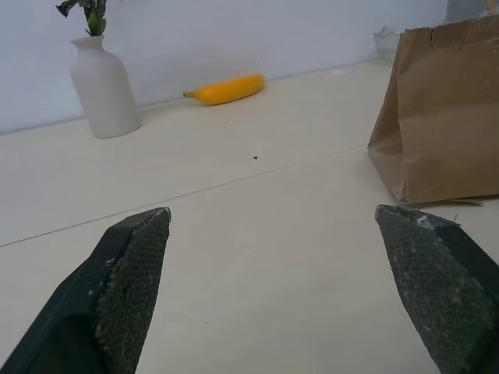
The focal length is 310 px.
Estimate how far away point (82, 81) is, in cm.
46.2
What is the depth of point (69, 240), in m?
0.263
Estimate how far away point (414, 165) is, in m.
0.223
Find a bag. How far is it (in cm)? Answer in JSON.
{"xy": [433, 146], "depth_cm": 22.2}
